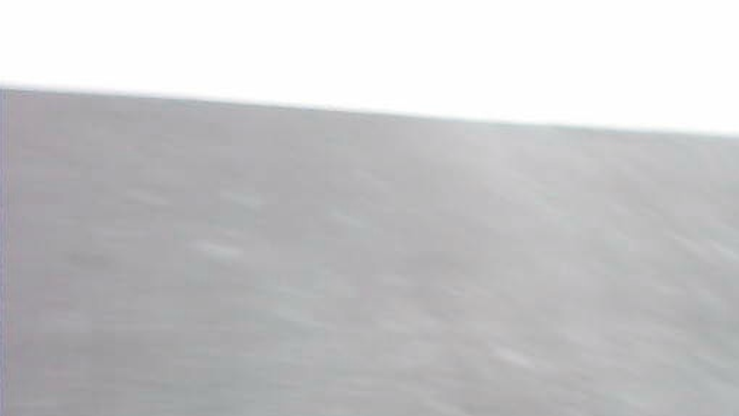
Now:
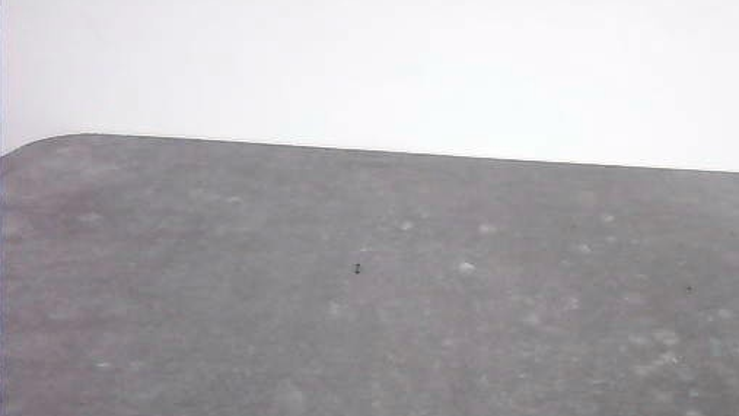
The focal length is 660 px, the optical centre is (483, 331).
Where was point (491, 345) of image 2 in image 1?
[269, 352]
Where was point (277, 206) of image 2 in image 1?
[20, 185]
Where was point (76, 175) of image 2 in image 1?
out of view
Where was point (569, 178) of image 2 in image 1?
[360, 142]
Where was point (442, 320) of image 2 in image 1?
[216, 326]
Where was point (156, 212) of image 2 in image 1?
out of view
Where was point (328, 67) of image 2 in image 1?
[75, 12]
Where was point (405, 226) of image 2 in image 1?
[177, 208]
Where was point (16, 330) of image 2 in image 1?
out of view
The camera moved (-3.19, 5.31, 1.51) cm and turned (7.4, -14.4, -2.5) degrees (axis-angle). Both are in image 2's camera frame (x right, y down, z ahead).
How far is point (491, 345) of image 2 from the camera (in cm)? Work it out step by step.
In image 1: (269, 352)
Lens distortion: small
Corrected for the turn = (269, 352) rotated by (-7.4, 14.4, 2.5) degrees = (438, 430)
Disparity in y = 430 − 345 = 85 px
Pixels from centre = 430 − 331 = 99 px
Depth = (focal length × move down − pixels from centre × move ahead) / disparity = (660 × 5.31 − 99 × 1.51) / 85 = (3504.6 − 149.49) / 85 = 3355.11 / 85 = 39.5 cm
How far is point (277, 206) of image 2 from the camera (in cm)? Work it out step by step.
In image 1: (20, 185)
Lens distortion: small
Corrected for the turn = (20, 185) rotated by (-7.4, 14.4, 2.5) degrees = (244, 271)
Disparity in y = 271 − 206 = 65 px
Pixels from centre = 271 − 331 = -60 px
Depth = (focal length × move down − pixels from centre × move ahead) / disparity = (660 × 5.31 − (-60) × 1.51) / 65 = (3504.6 − (-90.6)) / 65 = 3595.2 / 65 = 55.3 cm
